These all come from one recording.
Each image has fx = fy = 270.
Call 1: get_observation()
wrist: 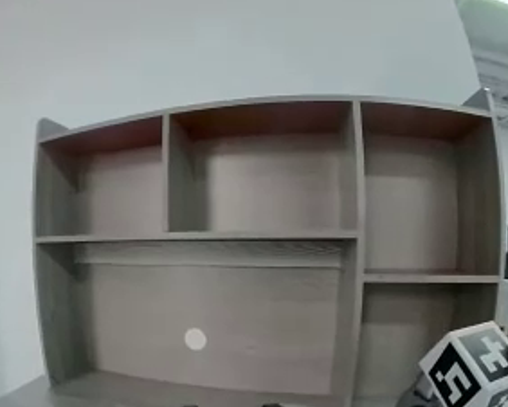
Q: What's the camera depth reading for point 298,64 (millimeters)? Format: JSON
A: {"answer_mm": 604}
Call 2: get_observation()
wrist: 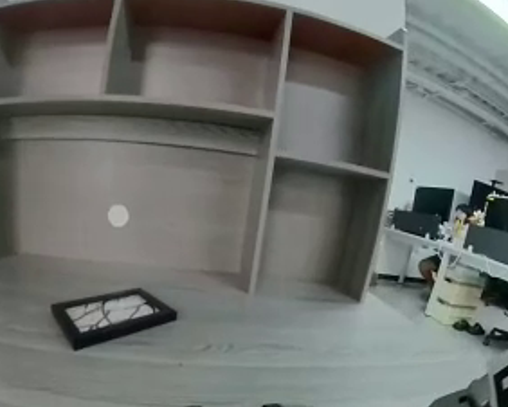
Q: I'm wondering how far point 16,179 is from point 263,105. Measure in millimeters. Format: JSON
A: {"answer_mm": 598}
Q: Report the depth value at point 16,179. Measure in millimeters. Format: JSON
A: {"answer_mm": 529}
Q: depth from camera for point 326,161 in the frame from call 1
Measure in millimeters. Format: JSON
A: {"answer_mm": 560}
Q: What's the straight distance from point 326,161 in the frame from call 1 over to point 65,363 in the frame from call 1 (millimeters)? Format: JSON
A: {"answer_mm": 739}
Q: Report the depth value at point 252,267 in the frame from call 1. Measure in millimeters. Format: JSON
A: {"answer_mm": 536}
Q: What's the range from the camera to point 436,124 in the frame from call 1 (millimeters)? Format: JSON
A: {"answer_mm": 478}
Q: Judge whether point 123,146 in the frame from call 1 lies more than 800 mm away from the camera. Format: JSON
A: {"answer": false}
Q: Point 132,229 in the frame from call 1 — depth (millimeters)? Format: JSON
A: {"answer_mm": 581}
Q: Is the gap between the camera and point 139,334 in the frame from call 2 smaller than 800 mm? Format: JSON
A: {"answer": true}
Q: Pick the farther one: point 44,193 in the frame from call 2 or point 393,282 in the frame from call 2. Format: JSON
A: {"answer": "point 393,282 in the frame from call 2"}
